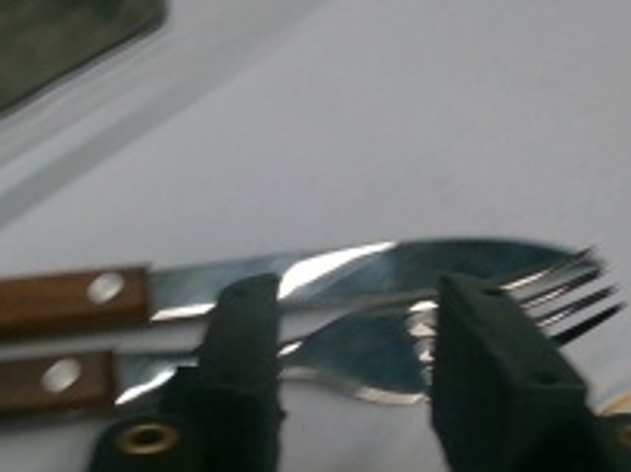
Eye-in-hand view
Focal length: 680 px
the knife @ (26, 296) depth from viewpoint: 5.6 inches.
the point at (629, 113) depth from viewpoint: 8.2 inches.
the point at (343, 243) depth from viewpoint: 6.7 inches.
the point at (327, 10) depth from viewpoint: 8.9 inches.
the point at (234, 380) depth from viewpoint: 2.9 inches.
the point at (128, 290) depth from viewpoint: 5.8 inches.
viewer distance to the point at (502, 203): 7.2 inches.
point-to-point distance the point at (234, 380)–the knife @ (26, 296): 3.4 inches.
